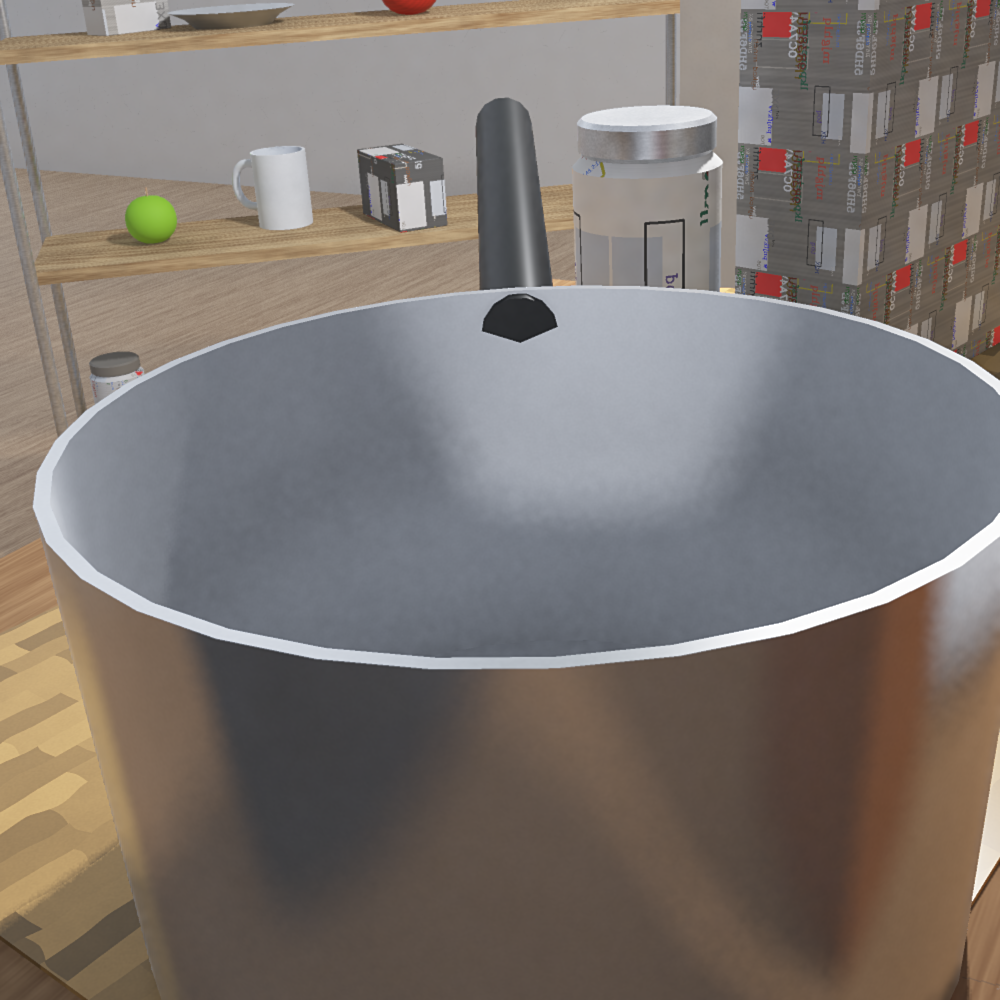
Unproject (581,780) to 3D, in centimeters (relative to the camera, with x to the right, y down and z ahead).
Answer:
(1.2, 4.1, 18.9)

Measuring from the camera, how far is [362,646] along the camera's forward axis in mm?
385

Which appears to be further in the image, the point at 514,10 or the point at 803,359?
the point at 514,10

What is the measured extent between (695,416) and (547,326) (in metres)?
0.048

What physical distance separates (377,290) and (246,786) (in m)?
3.043

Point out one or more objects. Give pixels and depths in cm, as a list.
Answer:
- pot [542, 541]: 38.9 cm

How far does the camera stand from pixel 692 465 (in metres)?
0.367

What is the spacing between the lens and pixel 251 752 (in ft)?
0.657

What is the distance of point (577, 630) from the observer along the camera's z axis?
40.0 cm

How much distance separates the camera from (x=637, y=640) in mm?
397

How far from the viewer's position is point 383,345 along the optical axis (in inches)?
14.04

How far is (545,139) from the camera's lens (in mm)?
3846

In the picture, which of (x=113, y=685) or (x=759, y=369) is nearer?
(x=113, y=685)

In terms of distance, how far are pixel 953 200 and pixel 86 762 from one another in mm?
432

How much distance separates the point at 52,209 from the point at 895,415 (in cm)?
445.4

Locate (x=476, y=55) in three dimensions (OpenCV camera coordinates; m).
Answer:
(-0.070, -1.329, 3.863)

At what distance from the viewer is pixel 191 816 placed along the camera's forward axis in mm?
218

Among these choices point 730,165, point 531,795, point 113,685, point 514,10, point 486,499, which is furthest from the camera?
point 514,10
